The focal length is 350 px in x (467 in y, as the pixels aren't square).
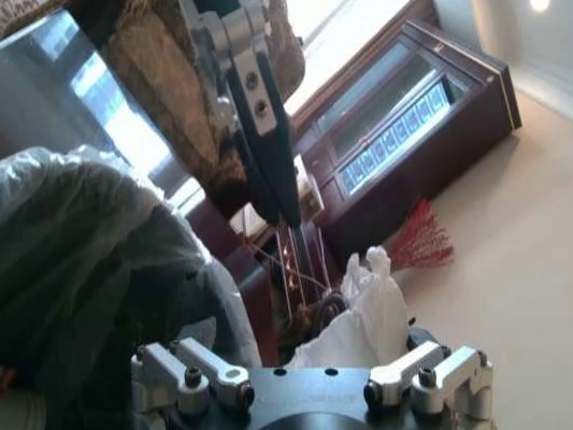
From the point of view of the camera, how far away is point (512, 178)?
254.6 cm

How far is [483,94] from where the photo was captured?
2.551m

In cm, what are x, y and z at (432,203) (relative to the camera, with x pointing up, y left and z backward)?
(7.0, -119.2, -287.2)

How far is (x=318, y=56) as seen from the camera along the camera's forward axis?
4000 mm

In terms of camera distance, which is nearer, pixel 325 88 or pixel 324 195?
pixel 324 195

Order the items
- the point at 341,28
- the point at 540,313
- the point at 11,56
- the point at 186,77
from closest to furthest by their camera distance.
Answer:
the point at 11,56, the point at 186,77, the point at 540,313, the point at 341,28

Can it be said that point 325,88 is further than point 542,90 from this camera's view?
Yes

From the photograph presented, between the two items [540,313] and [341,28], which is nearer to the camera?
[540,313]

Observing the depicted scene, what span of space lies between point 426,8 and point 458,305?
2.688 m

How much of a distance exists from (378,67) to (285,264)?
8.071 feet

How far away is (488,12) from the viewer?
10.018 feet

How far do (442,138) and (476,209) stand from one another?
0.467 m

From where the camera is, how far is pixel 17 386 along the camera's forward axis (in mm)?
390

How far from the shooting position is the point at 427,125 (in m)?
2.764

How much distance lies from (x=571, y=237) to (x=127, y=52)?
8.172ft

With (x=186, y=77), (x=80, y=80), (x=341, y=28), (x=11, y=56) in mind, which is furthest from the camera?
(x=341, y=28)

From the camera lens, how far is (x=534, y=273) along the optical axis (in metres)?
2.118

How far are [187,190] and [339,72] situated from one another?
3.326m

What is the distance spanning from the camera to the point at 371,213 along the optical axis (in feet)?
9.294

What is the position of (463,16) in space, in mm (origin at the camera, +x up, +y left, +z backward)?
(1373, -1634, -3233)

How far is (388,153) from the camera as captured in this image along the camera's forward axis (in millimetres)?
2942

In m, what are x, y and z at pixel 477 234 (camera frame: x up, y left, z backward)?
(-0.105, -1.350, -2.484)

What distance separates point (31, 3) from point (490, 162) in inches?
119.62
